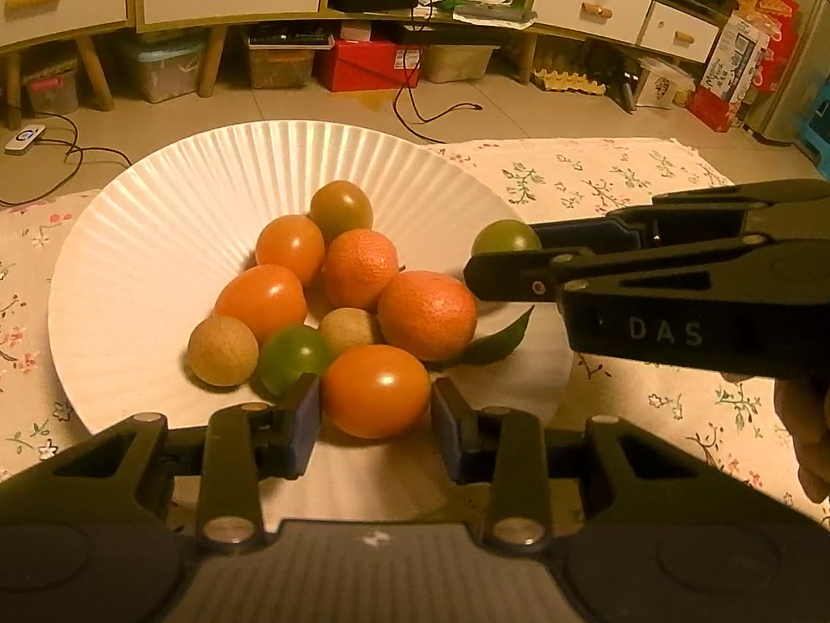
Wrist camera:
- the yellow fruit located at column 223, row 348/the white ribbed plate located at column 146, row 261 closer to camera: yellow fruit
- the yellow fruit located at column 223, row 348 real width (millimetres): 25
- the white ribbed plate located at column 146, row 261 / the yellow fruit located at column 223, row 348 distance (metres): 0.066
